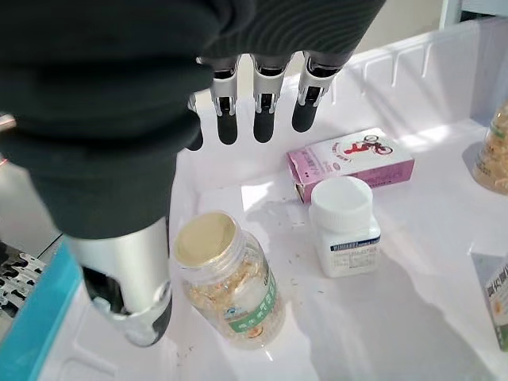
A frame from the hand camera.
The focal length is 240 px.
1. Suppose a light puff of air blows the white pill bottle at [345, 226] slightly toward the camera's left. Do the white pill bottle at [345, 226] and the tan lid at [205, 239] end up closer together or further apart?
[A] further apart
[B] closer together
B
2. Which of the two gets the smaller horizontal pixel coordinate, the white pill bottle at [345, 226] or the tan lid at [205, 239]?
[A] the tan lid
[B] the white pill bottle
A
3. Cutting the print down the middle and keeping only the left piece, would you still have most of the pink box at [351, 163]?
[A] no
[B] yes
A
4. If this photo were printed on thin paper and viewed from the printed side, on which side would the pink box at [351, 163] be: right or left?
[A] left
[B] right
B
